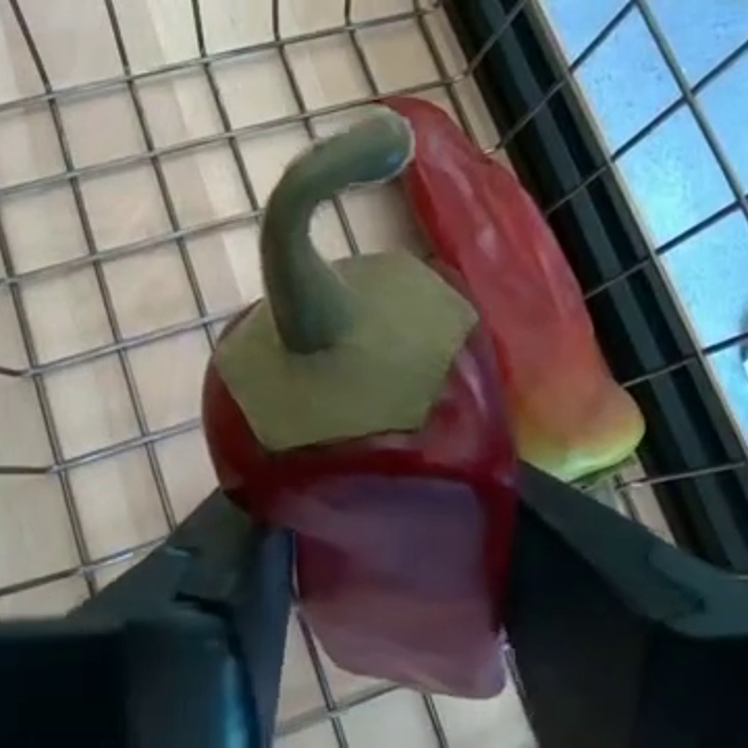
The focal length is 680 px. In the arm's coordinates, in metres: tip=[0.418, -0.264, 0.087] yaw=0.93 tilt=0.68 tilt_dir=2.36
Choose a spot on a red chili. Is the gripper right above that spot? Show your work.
Red chili: at (410, 416)
Spot straight below the gripper: (378, 489)
Error right in the image ≈ -0.003 m
Error up in the image ≈ 0.003 m
Image right, in the arm's axes = (cos(yaw), sin(yaw)) = (cos(0.93), sin(0.93)) = (0.598, 0.802)
Image up, in the arm's axes = (-sin(yaw), cos(yaw)) = (-0.802, 0.598)
Move = error right × image right + error up × image up = -0.003 × (0.598, 0.802) + 0.003 × (-0.802, 0.598) = (-0.004, -0.001) m
New position = tip + move = (0.418, -0.264) + (-0.004, -0.001) = (0.414, -0.265) m
Distance to move = √((-0.004)² + (-0.001)²) = 0.004 m
Lined up (within 0.02 m)? 0.004 < 0.02, so yes
